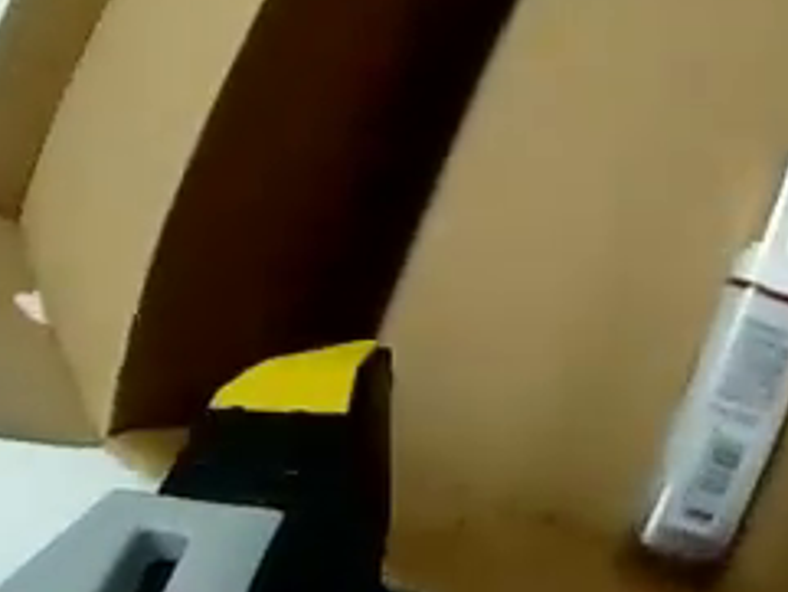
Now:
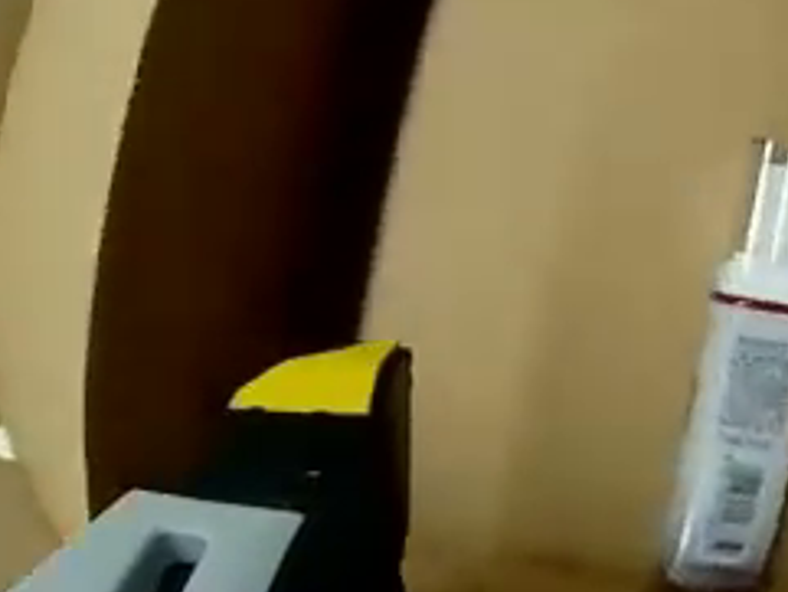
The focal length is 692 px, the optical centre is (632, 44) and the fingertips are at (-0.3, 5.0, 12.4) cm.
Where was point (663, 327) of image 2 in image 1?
[678, 308]
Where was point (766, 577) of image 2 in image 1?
[732, 549]
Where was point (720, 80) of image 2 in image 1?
[765, 100]
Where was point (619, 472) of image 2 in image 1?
[618, 434]
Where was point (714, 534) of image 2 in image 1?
[689, 502]
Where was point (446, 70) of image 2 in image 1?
[517, 62]
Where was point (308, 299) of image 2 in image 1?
[359, 246]
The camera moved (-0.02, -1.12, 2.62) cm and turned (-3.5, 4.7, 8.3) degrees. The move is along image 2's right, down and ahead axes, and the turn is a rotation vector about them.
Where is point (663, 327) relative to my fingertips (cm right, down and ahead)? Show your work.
Same point in image 1: (678, 308)
Lens distortion: noticeable, but triangulation still works here
Without the rotation = (678, 308) rotated by (3.5, -4.7, -8.3) degrees = (655, 255)
Parallax in y = 255 − 327 = -72 px
Pixels from centre = 255 − 44 = 211 px
Depth = (focal length × move down − pixels from centre × move ahead) / parallax = (692 × (-1.12) − 211 × 2.62) / (-72) = (-775.04 − 552.82) / (-72) = -1327.86 / (-72) = 18.4 cm
Right of the camera ≈ 0.9 cm
Down from the camera ≈ 8.0 cm
Offset = (right, down, depth) − fingertips = (0.9, 8.0, 18.4) − (-0.3, 5.0, 12.4) = (1.2, 3.0, 6.0) cm
Between the fingers? no
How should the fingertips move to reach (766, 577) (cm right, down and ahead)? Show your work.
Same point in image 1: (732, 549)
Lens distortion: too large to triangulate
Depth by eye ≈ 13.6 cm
Right of the camera ≈ 3.4 cm
Down from the camera ≈ 13.7 cm
Offset = (right, down, depth) − fingertips = (3.4, 13.7, 13.6) − (-0.3, 5.0, 12.4) = (3.7, 8.7, 1.2) cm
Between the fingers? no
